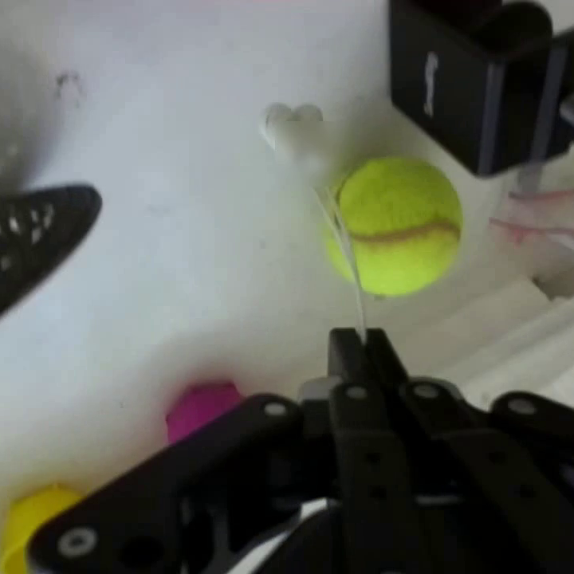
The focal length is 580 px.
Give your best guess for how wide the tennis ball is. No need to be exact. Answer: 5 cm
